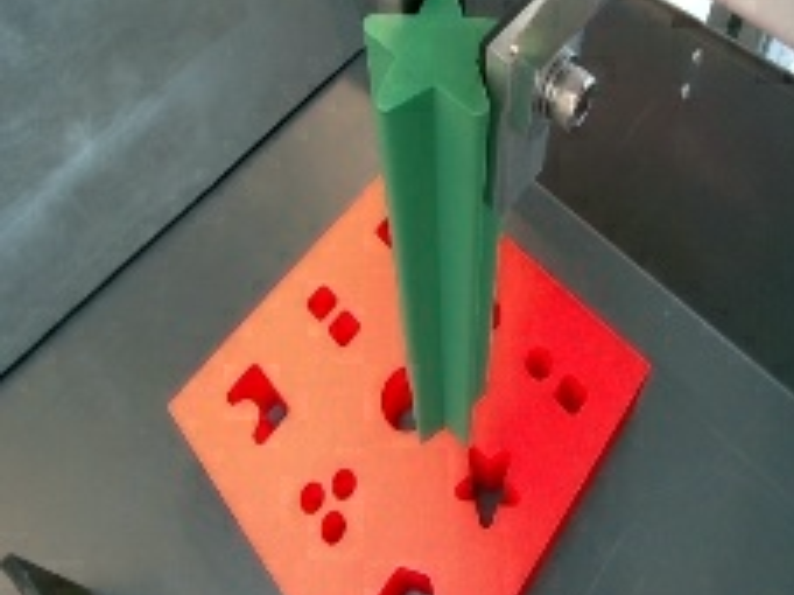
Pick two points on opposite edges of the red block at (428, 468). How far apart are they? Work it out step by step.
True size ≈ 23.0 cm
Opposite edges: (253, 314), (537, 563)
Size in the image = √((537 − 253)² + (563 − 314)²) = 378 px
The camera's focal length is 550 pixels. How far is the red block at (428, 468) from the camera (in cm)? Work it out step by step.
Distance from the camera = focal length × true size ÷ size in the image = 550 × 23.0 ÷ 378 = 33.5 cm
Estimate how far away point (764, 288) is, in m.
0.38
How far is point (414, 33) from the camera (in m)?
0.13
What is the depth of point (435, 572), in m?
0.31
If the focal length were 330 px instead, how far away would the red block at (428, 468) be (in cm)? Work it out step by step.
Distance from the camera = focal length × true size ÷ size in the image = 330 × 23.0 ÷ 378 = 20.1 cm
